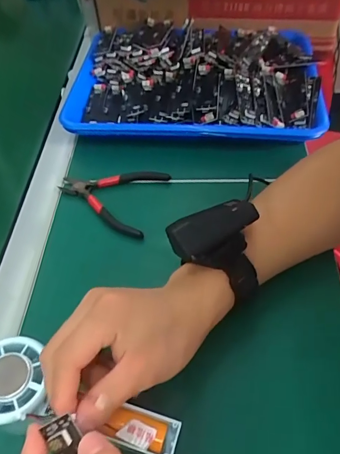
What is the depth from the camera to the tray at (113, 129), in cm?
54.2
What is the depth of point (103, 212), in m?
0.432
